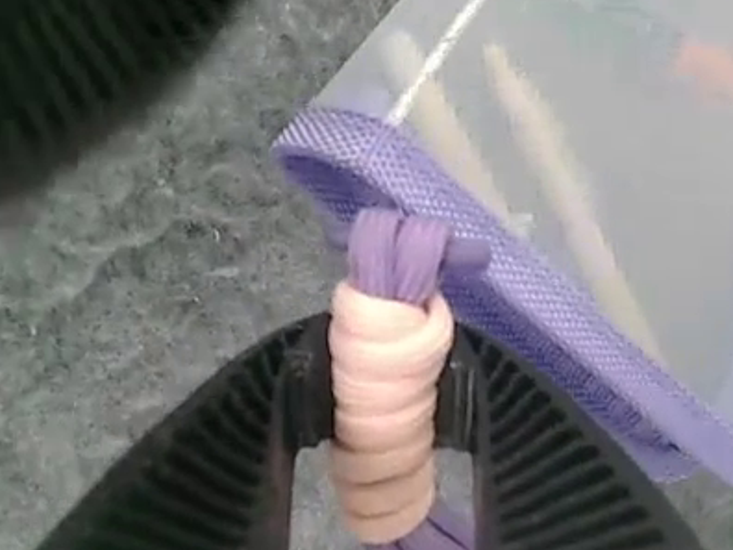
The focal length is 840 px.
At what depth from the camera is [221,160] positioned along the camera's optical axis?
0.245 meters

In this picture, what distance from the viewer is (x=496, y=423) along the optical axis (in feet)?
0.365

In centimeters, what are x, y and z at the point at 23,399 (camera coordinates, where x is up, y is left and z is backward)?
(-3.3, 9.3, -24.1)

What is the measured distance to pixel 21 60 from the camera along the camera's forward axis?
9.16 inches

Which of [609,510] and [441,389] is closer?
[609,510]

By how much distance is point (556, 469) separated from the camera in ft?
0.330

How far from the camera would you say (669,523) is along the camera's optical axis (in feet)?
0.294

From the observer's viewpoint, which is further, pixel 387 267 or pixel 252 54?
pixel 252 54

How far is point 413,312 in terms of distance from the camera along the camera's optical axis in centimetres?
12.7

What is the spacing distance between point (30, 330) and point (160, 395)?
0.039 metres

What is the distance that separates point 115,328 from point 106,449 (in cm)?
3.4

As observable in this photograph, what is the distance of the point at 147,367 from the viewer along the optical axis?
246 millimetres

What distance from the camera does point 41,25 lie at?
0.233m

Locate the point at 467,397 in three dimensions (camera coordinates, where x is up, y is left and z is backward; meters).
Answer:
(-0.018, -0.015, -0.124)

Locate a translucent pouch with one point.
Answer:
(711, 56)

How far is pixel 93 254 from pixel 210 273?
3.2 cm

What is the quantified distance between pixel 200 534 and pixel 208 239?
0.530ft

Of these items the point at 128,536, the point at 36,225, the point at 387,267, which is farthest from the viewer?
the point at 36,225
